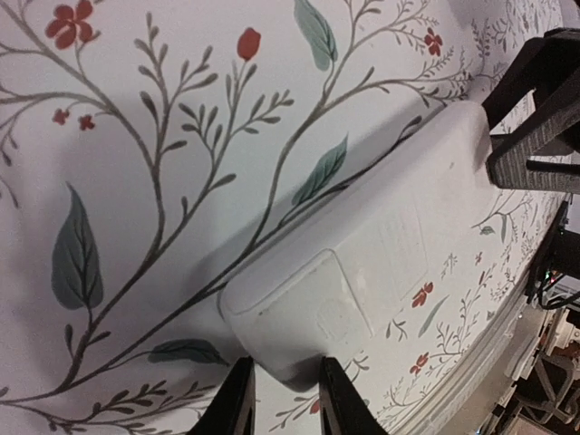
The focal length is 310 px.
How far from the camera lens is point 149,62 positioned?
6.3 centimetres

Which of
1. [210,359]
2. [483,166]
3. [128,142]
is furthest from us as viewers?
[483,166]

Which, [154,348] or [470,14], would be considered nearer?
[154,348]

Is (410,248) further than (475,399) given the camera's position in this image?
No

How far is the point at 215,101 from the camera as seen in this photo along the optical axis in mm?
74

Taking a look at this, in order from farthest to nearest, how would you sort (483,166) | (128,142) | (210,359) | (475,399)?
(475,399), (483,166), (210,359), (128,142)

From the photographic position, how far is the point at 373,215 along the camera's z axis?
88 mm

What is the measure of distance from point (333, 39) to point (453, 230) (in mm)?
87

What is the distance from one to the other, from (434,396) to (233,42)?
28.0 cm

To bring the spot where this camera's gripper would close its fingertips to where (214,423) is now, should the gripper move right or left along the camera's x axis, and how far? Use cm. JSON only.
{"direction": "left", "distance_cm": 1.7}

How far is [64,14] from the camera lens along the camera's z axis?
0.160ft

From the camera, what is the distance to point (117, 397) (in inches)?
2.97

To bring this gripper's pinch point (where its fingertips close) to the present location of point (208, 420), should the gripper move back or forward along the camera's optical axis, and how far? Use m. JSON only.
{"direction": "back", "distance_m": 0.035}

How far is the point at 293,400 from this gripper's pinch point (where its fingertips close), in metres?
0.036

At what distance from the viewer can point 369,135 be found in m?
0.104

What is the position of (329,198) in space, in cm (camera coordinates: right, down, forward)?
(1.4, -0.4, 10.0)

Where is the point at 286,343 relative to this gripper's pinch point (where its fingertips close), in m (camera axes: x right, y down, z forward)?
(0.000, -0.015, -0.009)

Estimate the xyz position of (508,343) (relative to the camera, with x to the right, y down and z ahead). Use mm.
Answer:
(320, 190, 339)

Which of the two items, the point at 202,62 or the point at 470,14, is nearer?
the point at 202,62

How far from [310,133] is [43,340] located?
9.9 cm

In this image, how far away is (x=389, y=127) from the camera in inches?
4.25

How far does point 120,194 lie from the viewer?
6.7 cm

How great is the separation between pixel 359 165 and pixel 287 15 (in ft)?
0.180

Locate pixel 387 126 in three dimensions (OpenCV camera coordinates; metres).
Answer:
(0.037, -0.032, 0.108)

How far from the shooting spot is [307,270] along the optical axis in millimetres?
81

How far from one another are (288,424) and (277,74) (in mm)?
141

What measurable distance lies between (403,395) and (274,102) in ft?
0.650
